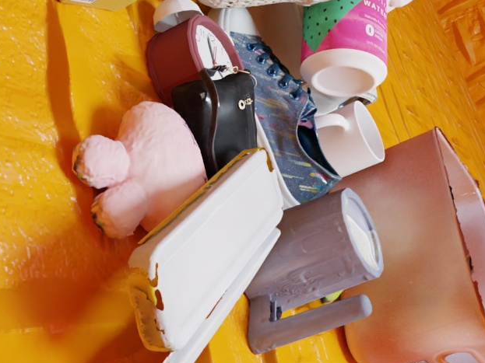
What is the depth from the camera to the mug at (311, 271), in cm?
59.7
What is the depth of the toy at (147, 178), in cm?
49.2
